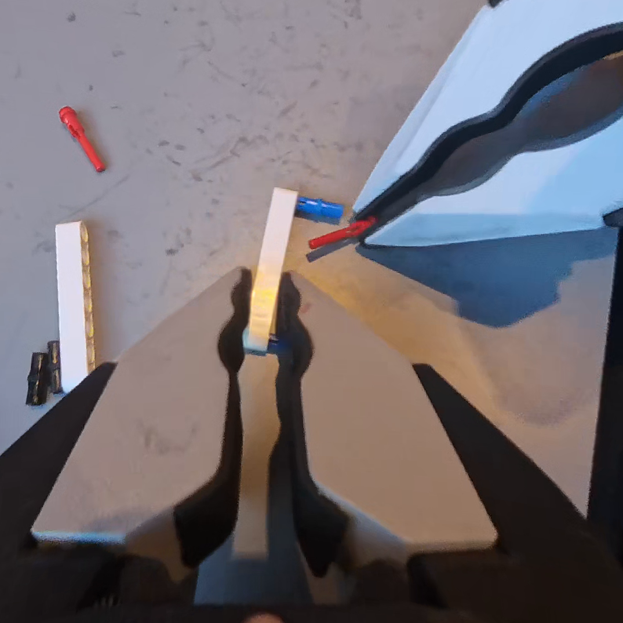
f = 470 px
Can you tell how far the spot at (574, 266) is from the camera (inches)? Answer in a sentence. It's about 6.6 inches away.
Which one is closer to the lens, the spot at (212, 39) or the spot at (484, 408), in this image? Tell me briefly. The spot at (484, 408), by the look of it.
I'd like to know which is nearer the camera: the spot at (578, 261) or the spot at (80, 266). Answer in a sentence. That would be the spot at (80, 266).
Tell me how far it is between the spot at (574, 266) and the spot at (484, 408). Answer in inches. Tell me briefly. roughly 2.3 inches
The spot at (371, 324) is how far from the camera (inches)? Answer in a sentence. The spot at (371, 324) sits about 6.1 inches away.
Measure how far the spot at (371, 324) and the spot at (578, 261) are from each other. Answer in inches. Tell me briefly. Best guess: 2.9 inches.
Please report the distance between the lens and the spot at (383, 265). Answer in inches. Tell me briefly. 6.3 inches, roughly.
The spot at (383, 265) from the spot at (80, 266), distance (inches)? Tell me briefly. Approximately 3.9 inches.
